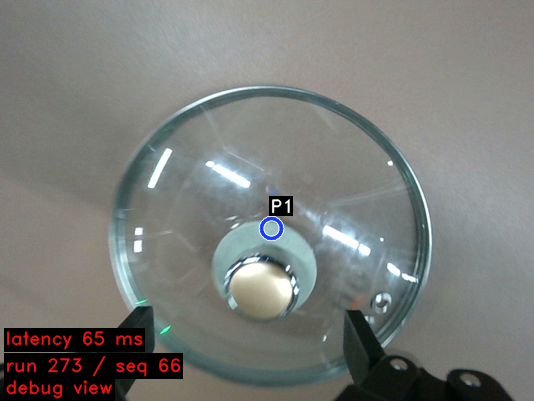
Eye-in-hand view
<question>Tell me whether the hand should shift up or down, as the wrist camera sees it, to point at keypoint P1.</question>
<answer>Up.</answer>
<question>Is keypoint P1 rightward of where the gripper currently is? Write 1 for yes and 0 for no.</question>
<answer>1</answer>
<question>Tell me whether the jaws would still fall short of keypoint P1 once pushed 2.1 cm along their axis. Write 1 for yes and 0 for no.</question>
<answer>1</answer>
